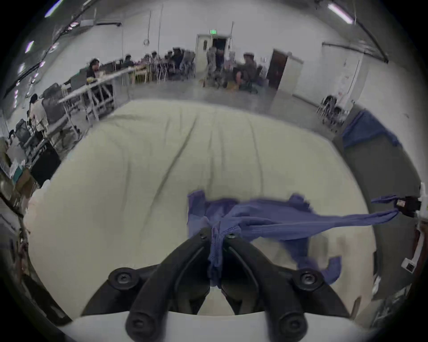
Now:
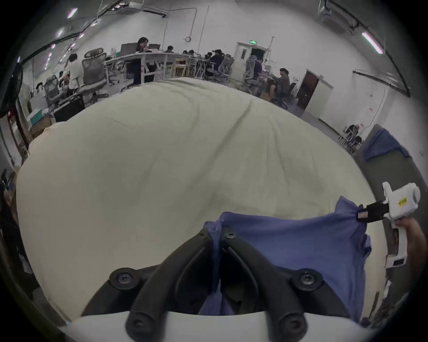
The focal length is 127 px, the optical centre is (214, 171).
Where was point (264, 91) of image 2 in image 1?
[231, 79]
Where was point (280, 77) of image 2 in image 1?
[244, 63]
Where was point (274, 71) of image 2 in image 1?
[238, 57]
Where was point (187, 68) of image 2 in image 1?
[149, 73]
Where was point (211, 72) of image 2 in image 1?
[173, 73]
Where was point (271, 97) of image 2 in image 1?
[238, 84]
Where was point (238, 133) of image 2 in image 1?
[162, 198]
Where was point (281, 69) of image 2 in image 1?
[244, 55]
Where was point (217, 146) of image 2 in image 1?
[140, 227]
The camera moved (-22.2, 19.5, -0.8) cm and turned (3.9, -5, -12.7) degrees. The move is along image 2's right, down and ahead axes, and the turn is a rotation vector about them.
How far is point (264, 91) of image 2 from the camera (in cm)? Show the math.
In image 1: (231, 79)
Lens distortion: too large to triangulate
Estimated depth ~ 309.8 cm
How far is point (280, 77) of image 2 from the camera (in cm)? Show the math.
In image 1: (244, 63)
Lens distortion: too large to triangulate
Estimated depth ~ 278.1 cm
